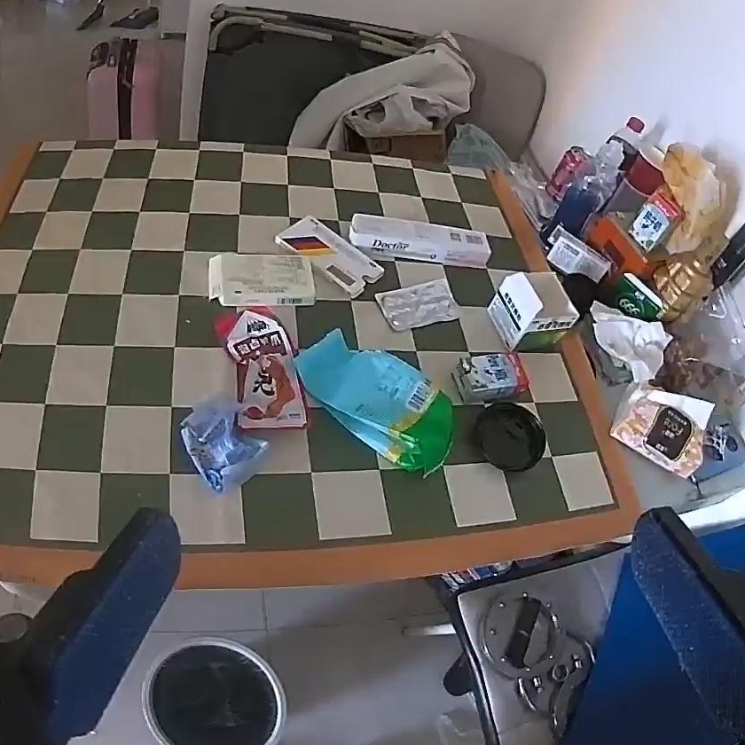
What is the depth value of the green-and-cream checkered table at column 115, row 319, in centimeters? approx. 58.9 cm
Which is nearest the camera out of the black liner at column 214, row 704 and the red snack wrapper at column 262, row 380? the red snack wrapper
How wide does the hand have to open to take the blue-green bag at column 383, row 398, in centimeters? approx. 10.2 cm
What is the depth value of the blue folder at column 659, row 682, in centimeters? approx. 65.3 cm
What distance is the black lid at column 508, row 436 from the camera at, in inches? approx. 25.9 in
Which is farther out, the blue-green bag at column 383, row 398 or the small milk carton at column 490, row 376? the small milk carton
